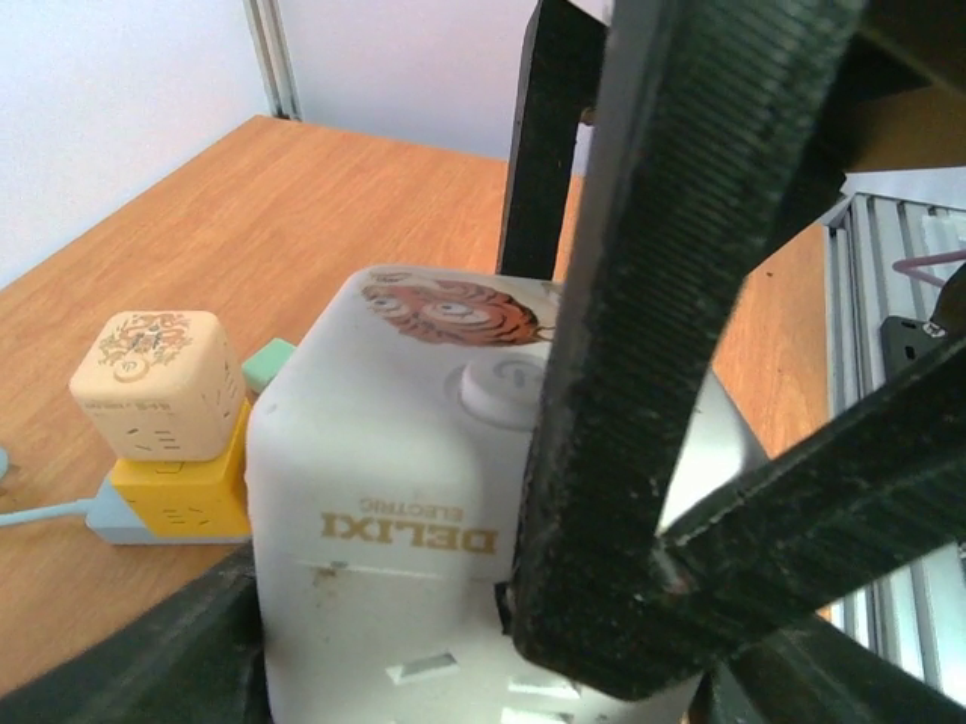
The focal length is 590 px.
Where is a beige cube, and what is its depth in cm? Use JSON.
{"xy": [159, 383], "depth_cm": 26.4}
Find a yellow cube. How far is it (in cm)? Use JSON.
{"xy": [183, 498], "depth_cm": 30.6}
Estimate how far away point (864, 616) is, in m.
0.34
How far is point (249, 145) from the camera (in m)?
0.72
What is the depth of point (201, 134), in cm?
71.2
